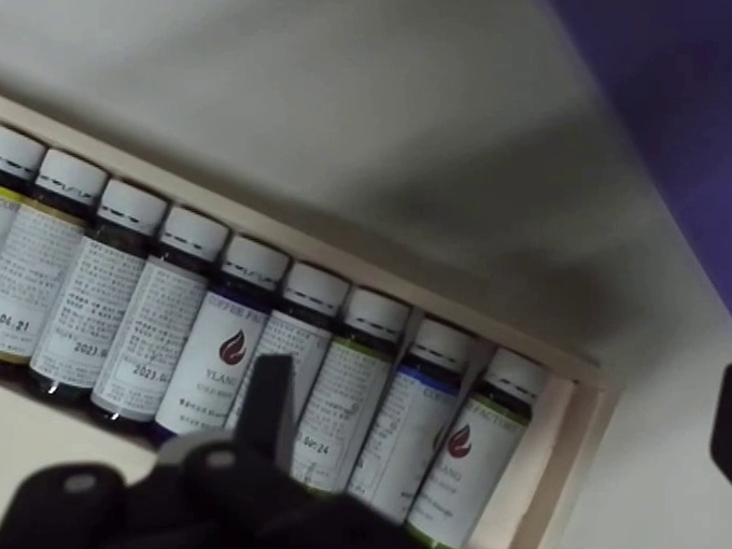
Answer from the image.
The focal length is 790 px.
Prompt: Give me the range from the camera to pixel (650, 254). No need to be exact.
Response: 0.31 m

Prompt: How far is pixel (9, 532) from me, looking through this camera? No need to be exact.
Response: 0.10 m

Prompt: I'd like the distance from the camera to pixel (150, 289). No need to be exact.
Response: 0.28 m

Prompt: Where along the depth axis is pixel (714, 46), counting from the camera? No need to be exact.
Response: 0.31 m

